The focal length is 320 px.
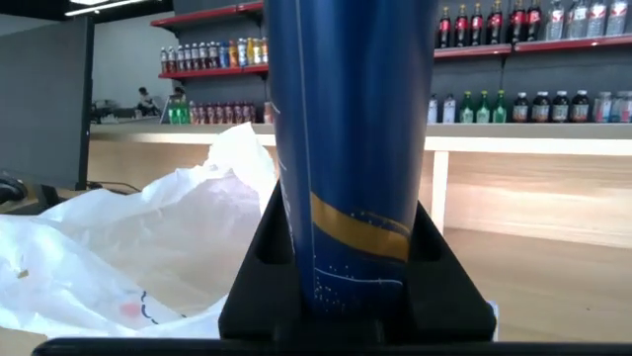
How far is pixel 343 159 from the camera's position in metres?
0.056

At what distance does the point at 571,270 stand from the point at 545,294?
75 millimetres

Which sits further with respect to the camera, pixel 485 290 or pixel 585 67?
pixel 585 67

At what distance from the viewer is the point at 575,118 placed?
1370mm

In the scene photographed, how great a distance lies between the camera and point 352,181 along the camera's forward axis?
0.190 feet

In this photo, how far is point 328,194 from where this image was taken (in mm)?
60

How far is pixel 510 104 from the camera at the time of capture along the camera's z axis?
1630mm

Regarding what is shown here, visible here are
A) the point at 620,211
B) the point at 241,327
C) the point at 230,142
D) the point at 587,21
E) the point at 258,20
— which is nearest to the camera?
the point at 241,327

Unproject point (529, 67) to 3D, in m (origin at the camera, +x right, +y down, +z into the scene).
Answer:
(1.050, -0.536, 1.545)

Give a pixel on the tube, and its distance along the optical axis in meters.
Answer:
(351, 148), 0.056 meters

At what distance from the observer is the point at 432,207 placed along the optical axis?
0.452 m

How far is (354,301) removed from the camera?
0.069 meters

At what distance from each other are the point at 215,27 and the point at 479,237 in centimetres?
209.6

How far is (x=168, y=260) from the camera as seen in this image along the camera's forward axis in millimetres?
404

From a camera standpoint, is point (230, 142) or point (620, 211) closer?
point (230, 142)

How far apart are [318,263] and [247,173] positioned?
0.264m

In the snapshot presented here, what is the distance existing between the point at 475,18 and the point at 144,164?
1627 mm

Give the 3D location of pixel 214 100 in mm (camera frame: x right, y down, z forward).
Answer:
(-665, -521, 2154)
